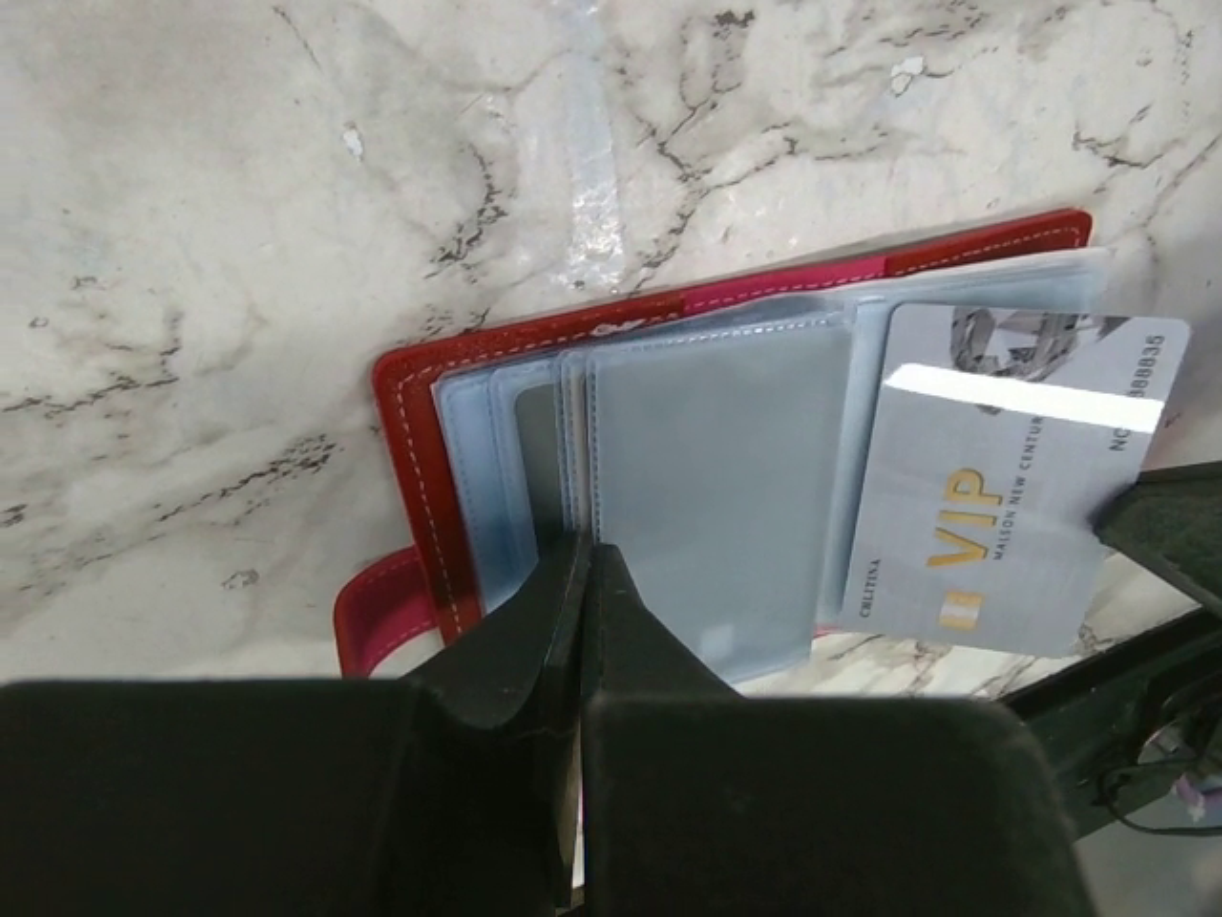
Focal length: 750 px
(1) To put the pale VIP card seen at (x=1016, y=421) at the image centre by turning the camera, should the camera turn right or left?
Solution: right
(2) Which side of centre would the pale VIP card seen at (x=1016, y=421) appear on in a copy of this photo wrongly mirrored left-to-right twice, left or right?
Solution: right
